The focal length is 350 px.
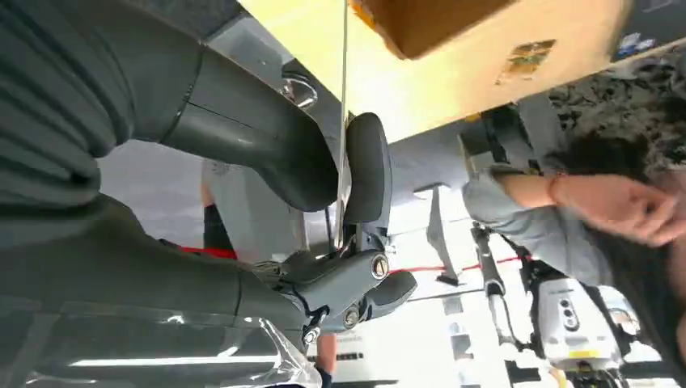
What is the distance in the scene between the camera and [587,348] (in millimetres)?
1500

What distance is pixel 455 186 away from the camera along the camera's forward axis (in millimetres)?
3917

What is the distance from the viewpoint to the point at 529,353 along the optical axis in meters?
1.666

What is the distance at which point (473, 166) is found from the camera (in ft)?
9.207

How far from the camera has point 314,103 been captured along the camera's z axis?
6.244ft

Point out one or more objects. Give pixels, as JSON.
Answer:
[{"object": "card", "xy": [343, 130]}]
